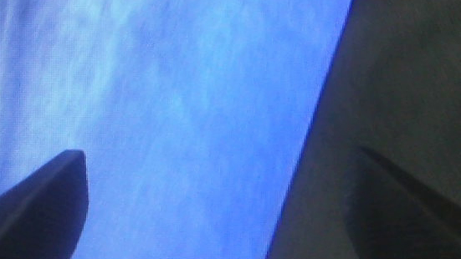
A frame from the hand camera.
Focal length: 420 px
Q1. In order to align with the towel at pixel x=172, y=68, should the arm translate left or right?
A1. left

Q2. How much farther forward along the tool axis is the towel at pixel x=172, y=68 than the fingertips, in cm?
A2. Approx. 17.9 cm.

